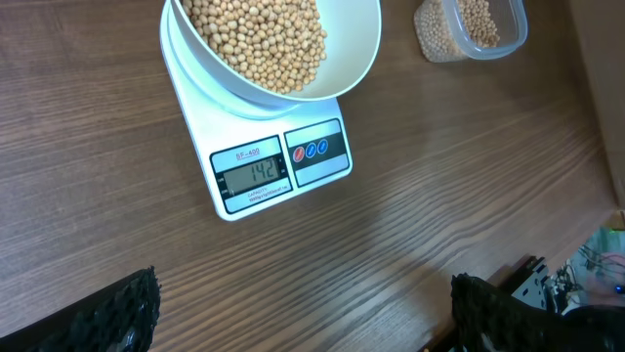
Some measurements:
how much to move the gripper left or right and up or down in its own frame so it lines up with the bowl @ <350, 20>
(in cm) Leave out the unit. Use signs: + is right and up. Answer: +3.3, +7.4
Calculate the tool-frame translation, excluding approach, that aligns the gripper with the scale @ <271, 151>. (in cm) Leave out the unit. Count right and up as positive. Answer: -3.8, -3.6
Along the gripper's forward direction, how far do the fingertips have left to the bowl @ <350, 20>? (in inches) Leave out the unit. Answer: 9.8
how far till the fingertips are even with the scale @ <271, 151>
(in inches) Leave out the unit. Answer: 8.0
